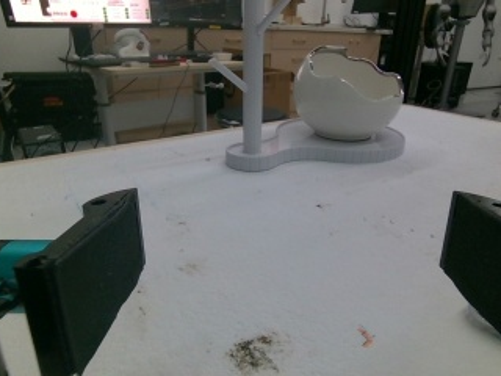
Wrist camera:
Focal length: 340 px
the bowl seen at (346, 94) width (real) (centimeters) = 12.3
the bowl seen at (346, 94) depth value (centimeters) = 37.4
